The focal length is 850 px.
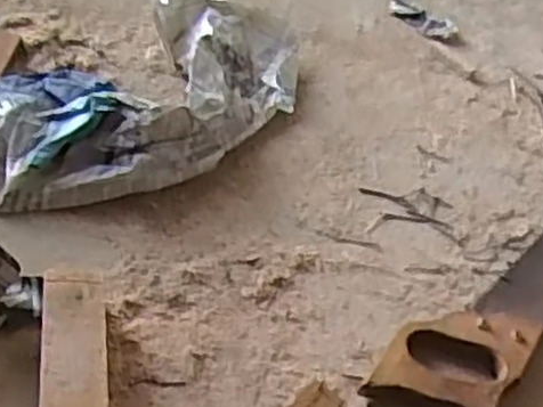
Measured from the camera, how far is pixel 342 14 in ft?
3.19

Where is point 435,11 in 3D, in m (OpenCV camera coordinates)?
(0.189, -0.222, 0.998)

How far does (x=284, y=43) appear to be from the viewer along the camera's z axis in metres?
0.90

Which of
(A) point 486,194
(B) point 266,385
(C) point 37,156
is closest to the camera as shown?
(B) point 266,385

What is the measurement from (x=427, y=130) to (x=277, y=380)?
1.103 feet

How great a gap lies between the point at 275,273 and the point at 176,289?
8.6 centimetres

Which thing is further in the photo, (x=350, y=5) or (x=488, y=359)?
(x=350, y=5)

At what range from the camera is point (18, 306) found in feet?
2.13

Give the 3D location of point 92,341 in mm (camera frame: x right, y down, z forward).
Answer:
(-126, 98, 593)

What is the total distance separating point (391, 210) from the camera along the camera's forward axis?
78.5 centimetres

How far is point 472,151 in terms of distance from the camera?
0.86m

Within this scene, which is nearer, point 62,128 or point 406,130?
point 62,128

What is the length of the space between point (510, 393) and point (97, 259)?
0.34m

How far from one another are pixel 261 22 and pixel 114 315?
385mm

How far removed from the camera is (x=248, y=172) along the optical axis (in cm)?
78.6

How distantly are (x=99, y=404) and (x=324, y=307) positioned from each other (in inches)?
8.53

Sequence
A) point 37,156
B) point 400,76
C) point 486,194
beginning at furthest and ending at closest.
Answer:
point 400,76 → point 486,194 → point 37,156

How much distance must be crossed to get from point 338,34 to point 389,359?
41.9 centimetres

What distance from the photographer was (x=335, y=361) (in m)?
0.67

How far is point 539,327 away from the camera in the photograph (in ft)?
2.28

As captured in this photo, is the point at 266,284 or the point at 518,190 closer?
the point at 266,284

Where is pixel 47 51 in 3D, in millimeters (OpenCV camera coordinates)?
(-228, -155, 848)

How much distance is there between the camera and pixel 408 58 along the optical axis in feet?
3.07
